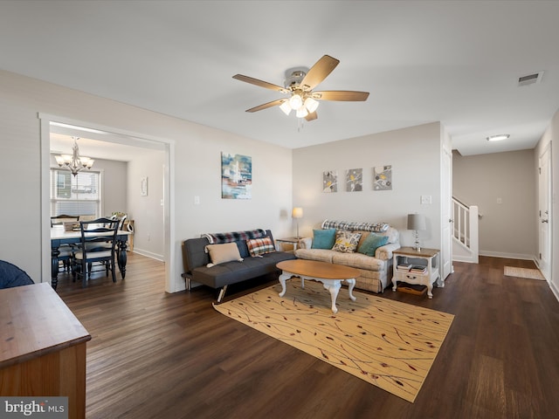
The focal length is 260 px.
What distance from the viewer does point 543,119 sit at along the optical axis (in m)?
3.71

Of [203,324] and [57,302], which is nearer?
[57,302]

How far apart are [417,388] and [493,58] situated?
8.83 feet

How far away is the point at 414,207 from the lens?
4.17m

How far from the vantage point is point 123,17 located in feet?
5.76

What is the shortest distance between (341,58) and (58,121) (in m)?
2.91

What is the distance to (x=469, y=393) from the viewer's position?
1709 millimetres

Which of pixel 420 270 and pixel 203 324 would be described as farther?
pixel 420 270

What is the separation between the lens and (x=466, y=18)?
175 cm

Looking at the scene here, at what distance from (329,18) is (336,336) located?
8.50ft

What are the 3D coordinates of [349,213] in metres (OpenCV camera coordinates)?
(1.33, 0.07, 4.91)

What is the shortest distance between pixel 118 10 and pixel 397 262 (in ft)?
14.2

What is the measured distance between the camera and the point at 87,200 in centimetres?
659

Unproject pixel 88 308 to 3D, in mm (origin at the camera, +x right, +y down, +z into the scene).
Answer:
(-2267, 1178, 3080)

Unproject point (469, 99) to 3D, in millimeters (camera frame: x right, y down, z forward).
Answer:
(2248, -1297, 3068)

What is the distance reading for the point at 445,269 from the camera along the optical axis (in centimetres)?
416

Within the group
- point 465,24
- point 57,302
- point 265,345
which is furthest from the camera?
point 265,345

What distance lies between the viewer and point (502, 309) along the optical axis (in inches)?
120

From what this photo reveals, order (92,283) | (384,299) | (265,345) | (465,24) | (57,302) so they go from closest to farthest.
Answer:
(57,302)
(465,24)
(265,345)
(384,299)
(92,283)

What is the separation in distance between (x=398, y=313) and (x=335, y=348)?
1.13 m

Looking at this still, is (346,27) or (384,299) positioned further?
(384,299)

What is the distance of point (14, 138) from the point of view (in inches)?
98.0

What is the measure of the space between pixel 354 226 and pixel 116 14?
13.3ft
